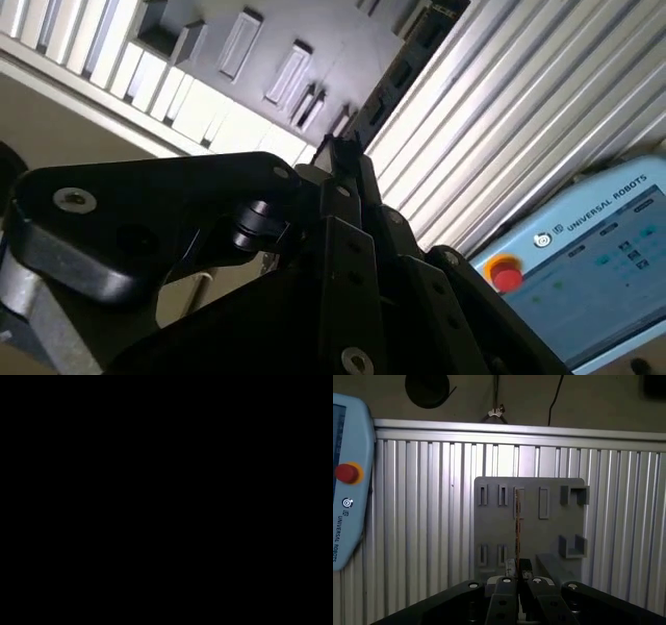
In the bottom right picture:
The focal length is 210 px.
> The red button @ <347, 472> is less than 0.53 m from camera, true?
yep
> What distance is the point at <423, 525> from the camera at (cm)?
approximately 37.8 cm
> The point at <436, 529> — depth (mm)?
approximately 380 mm
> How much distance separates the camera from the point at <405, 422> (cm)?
approximately 36.3 cm
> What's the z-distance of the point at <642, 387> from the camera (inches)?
approximately 47.6 in
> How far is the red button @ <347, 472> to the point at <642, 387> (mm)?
approximately 1539 mm
